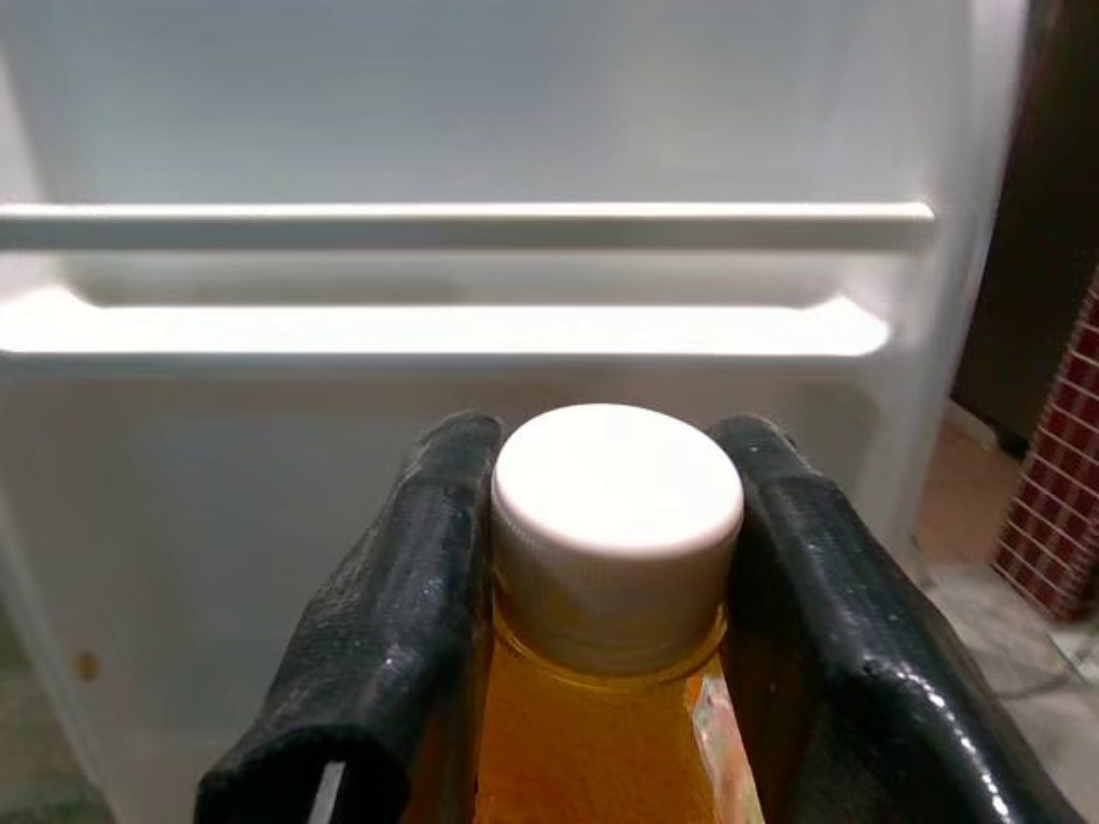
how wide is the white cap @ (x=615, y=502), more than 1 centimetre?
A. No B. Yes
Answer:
B
